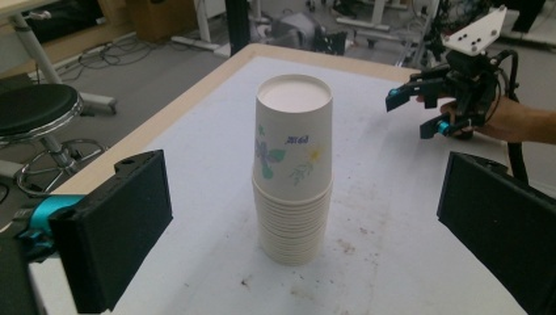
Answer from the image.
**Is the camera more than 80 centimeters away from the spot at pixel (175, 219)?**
no

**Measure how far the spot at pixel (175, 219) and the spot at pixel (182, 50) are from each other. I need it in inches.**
88.1 inches

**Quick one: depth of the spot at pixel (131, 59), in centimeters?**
215.9 centimeters

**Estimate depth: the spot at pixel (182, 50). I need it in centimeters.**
227.4 centimeters

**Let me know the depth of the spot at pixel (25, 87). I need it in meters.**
0.999 meters

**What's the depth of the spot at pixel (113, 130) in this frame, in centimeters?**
151.2 centimeters

